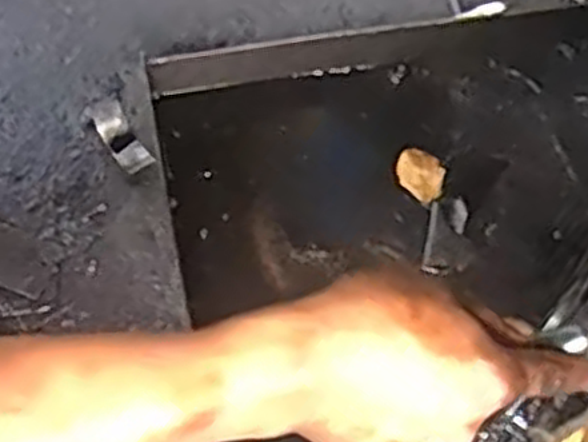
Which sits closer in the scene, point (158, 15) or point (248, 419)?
point (248, 419)

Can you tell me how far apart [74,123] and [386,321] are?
499mm

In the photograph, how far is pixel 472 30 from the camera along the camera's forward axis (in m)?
0.824

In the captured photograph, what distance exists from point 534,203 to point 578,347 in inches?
14.47

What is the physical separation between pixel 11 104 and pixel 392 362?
1.797ft

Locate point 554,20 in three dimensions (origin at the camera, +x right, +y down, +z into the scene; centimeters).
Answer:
(23.3, -18.1, 83.7)

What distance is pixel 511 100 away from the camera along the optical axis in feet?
2.752

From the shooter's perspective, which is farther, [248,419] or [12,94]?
[12,94]

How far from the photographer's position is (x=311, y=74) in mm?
831

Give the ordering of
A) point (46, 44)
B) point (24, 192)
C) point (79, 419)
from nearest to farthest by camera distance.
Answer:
point (79, 419)
point (24, 192)
point (46, 44)

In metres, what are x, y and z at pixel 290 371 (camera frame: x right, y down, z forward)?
(-0.002, 0.056, 0.336)

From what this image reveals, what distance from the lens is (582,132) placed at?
2.706 feet

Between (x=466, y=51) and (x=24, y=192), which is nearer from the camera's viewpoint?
(x=24, y=192)

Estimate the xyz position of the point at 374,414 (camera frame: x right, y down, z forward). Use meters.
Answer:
(0.031, 0.076, 0.361)

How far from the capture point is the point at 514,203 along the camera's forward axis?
30.96 inches

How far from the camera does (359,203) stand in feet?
2.521

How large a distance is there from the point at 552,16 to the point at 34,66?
0.474 metres

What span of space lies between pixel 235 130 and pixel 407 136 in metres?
0.153

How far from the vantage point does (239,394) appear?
1.082ft

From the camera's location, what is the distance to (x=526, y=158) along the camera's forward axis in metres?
0.811

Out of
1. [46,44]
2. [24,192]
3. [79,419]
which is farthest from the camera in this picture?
[46,44]

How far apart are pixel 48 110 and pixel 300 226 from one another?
9.87 inches

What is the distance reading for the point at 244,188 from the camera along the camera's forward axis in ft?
2.494
